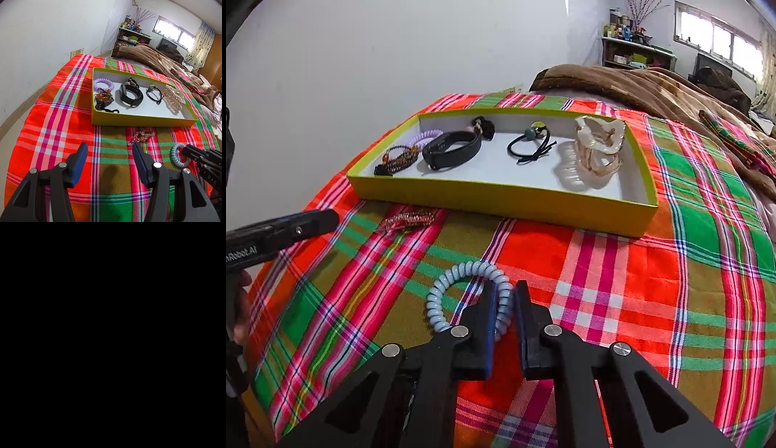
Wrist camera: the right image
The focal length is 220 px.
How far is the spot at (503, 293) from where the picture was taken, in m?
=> The range from the camera to the spot at (503, 293) is 0.122 metres.
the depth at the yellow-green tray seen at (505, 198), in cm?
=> In this image, the depth of the yellow-green tray seen at (505, 198) is roughly 14.8 centimetres.
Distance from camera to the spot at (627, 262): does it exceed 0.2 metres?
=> Nope
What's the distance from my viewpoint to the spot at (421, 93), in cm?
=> Measured from the camera, the spot at (421, 93) is 79.1 centimetres away.
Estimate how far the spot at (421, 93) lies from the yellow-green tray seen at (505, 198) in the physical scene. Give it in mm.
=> Going straight from the yellow-green tray seen at (505, 198) to the spot at (421, 93) covers 907 millimetres.
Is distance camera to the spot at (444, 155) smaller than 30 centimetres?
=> Yep
